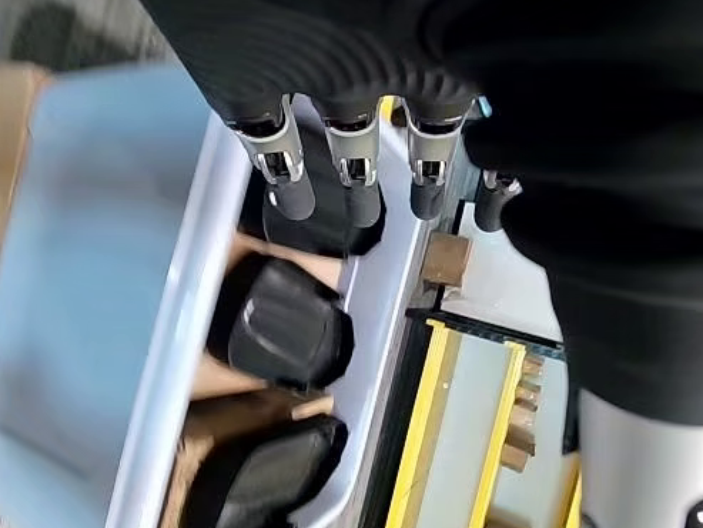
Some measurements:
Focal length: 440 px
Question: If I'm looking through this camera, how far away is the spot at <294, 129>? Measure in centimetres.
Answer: That's 13.9 cm.

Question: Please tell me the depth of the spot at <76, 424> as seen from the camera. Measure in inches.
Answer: The depth is 13.1 in.

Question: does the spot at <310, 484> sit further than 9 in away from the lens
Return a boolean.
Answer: true

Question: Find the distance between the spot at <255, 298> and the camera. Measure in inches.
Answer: It's 16.9 in away.

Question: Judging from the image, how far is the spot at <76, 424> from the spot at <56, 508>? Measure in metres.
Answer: Estimated: 0.065 m.

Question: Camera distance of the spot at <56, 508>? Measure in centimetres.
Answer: It's roughly 32.9 cm from the lens.

